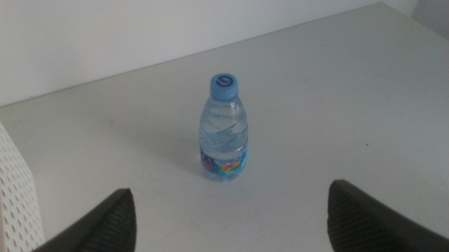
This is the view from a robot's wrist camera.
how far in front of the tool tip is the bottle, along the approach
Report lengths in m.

0.232 m

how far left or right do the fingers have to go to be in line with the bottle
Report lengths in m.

Left 0.003 m

